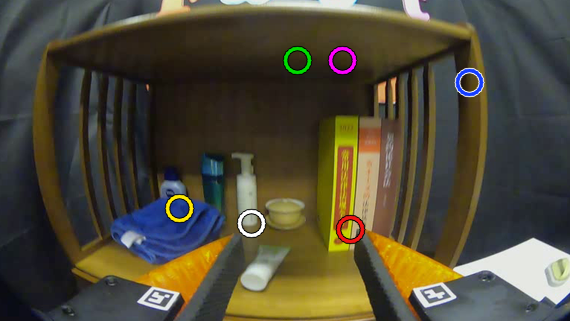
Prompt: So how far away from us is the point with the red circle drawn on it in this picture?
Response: About 15.7 inches.

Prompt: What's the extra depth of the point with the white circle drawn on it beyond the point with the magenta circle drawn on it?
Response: About 8.2 inches.

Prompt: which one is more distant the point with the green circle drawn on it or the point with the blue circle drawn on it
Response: The point with the green circle drawn on it.

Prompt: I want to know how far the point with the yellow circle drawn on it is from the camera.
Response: About 16.3 inches.

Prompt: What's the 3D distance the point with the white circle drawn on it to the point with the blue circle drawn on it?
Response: About 19.9 inches.

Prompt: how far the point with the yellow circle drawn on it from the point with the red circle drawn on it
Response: About 12.1 inches.

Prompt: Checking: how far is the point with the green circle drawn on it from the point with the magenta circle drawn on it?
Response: About 2.7 inches.

